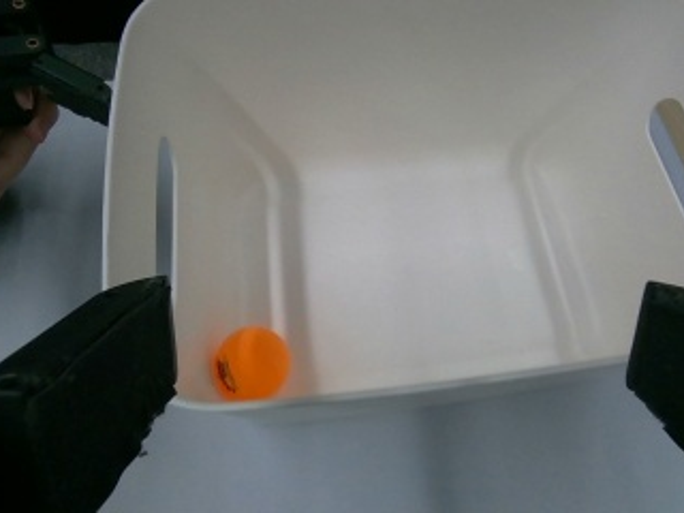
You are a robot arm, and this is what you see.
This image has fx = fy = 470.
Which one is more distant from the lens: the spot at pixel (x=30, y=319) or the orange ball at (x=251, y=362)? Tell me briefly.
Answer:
The spot at pixel (x=30, y=319) is further away.
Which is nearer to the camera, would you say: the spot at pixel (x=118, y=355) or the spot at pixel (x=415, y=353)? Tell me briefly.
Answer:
The spot at pixel (x=118, y=355) is in front.
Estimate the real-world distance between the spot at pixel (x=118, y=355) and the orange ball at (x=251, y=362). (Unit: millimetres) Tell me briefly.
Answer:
They're about 181 mm apart.
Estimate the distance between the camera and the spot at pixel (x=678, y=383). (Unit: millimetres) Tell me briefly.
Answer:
The depth is 76 mm.
